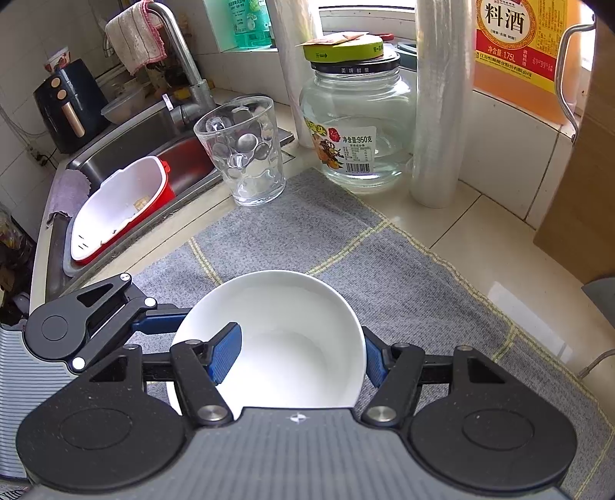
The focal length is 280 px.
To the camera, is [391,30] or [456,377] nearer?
[456,377]

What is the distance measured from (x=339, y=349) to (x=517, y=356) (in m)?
0.140

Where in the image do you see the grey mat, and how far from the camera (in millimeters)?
[404, 277], 209 millimeters

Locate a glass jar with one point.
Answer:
(358, 127)

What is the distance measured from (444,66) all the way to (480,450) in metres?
0.221

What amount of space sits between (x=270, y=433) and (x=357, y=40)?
264 millimetres

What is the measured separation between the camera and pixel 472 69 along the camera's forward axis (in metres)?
0.147

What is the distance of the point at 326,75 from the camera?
20.6 centimetres

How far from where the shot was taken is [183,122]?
444mm

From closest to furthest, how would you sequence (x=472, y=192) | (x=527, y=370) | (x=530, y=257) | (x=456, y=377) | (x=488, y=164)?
1. (x=456, y=377)
2. (x=527, y=370)
3. (x=530, y=257)
4. (x=488, y=164)
5. (x=472, y=192)

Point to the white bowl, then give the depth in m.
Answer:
(285, 342), 0.147 m

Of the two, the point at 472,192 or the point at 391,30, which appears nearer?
the point at 472,192

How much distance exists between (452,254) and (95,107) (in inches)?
40.76

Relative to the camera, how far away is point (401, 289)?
20.5cm

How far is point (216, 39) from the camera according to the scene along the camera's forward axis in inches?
19.03

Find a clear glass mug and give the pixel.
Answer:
[246, 150]

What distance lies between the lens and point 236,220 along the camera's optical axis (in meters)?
0.285

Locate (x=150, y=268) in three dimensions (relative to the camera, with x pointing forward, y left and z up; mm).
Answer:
(266, 148, -9)

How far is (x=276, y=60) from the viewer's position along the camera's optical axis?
0.405m

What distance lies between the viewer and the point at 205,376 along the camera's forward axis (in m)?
0.071

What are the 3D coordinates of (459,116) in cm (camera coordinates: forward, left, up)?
(18.0, -13.0, 11.4)
